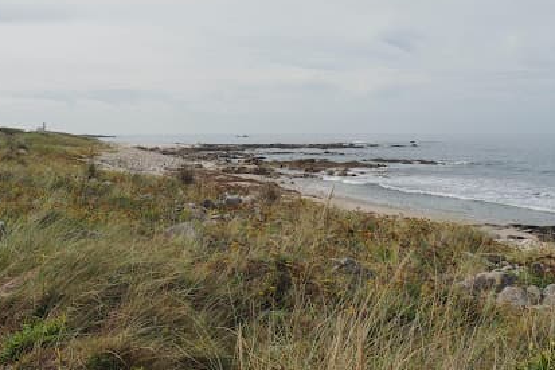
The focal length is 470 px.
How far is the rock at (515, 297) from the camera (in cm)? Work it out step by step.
Opposite edges: (496, 294), (530, 298)
Physical size ≈ 35.5 cm
Size in the image = sqrt((530 - 496)^2 + (298 - 294)^2) = 34 px
Distance = focal length * physical size / size in the image = 470 * 35.5 / 34 = 490.7 cm
